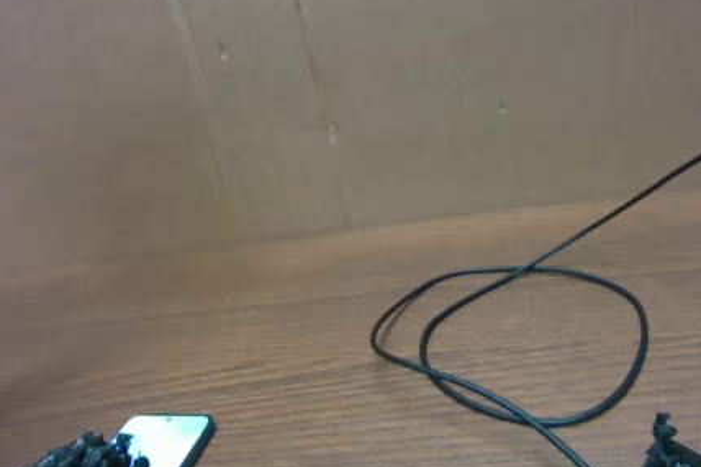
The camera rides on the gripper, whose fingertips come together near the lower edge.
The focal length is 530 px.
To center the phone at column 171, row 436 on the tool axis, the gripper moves 153 millimetres left and 190 millimetres down.
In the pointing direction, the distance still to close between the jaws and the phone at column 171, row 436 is 217 millimetres.
